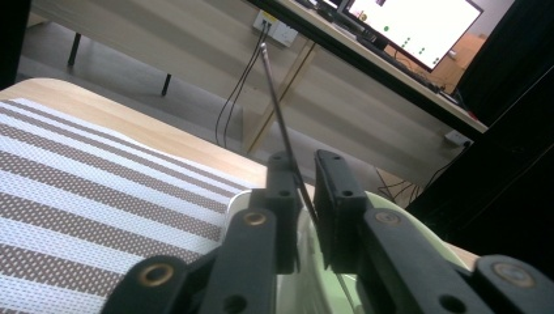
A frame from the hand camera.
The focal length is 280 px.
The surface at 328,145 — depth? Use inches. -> 61 in
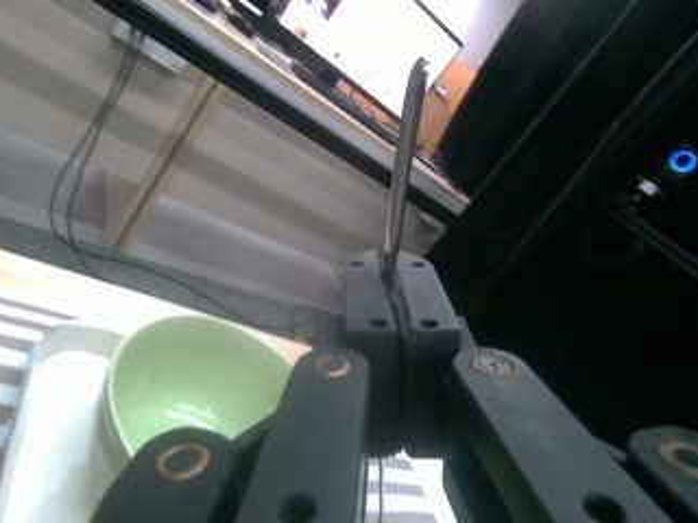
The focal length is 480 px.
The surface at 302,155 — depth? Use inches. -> 59 in
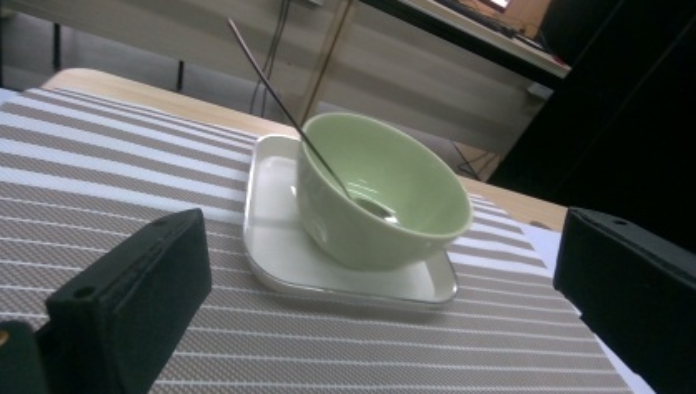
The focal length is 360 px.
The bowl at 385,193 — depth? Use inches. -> 11 in
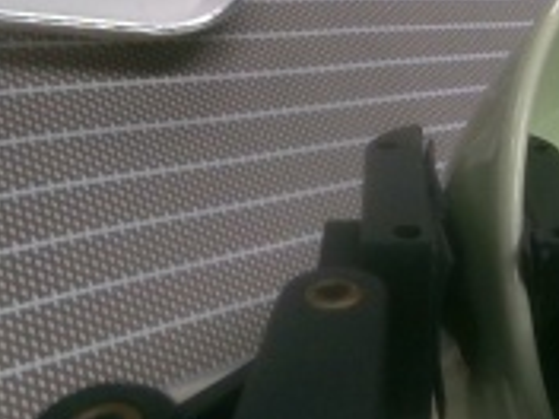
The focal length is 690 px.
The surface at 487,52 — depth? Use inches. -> 10 in
